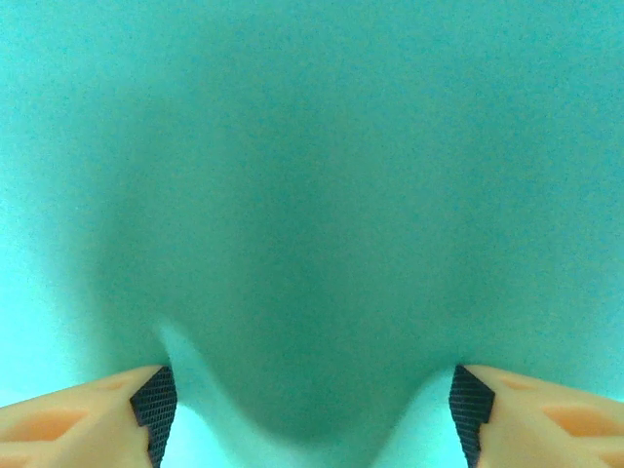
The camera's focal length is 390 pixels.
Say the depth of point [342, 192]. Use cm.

7.5 cm.

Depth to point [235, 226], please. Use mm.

It's 78 mm away.

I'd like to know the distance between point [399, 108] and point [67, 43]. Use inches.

Around 2.3 in.

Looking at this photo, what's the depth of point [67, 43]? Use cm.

Depth: 6.5 cm.

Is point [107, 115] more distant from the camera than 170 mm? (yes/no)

no

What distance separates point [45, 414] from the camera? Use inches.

Roughly 2.8 in from the viewpoint.

